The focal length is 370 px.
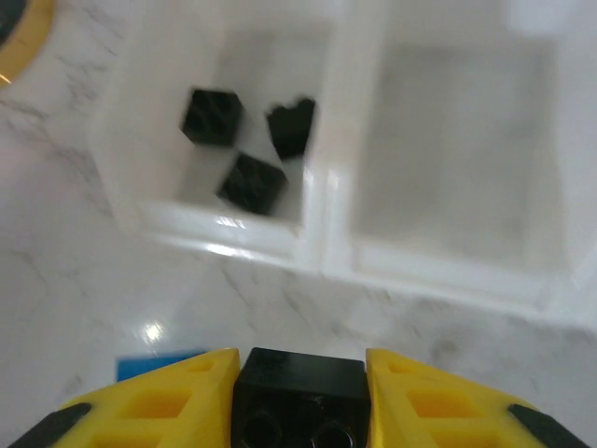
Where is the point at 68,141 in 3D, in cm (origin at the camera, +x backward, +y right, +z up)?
(-27.3, -17.3, 6.4)

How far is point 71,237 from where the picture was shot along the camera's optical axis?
0.253m

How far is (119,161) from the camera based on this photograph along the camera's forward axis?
0.191 meters

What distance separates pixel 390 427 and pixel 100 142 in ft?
0.593

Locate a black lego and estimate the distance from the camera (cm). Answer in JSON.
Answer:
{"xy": [300, 387], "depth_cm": 7.8}

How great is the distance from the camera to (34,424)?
0.225 m

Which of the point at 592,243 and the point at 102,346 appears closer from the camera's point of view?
the point at 592,243

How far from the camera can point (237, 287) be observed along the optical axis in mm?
228

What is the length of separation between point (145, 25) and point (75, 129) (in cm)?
12.5

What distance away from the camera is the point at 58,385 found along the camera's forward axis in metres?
0.229

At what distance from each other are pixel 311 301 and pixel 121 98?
151 millimetres

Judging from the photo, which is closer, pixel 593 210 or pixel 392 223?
pixel 593 210

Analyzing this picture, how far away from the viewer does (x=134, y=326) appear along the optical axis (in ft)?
0.759

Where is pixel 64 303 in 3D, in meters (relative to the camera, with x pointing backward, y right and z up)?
(-0.242, -0.155, -0.051)

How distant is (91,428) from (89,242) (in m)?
0.224

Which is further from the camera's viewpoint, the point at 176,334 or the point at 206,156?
the point at 206,156

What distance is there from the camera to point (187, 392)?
6.9 cm

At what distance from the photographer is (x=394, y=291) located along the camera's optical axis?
214mm
